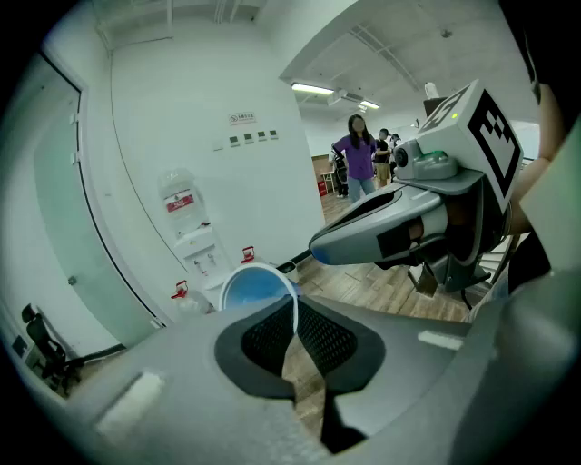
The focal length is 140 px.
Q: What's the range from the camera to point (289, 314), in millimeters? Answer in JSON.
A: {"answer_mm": 95}
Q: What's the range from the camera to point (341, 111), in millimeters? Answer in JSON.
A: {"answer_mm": 3984}
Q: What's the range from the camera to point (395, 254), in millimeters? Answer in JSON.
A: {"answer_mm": 77}
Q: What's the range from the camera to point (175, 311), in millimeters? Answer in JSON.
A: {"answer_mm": 837}
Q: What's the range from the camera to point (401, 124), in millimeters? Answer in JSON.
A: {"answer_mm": 3303}
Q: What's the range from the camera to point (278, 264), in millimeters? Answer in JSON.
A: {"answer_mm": 1531}
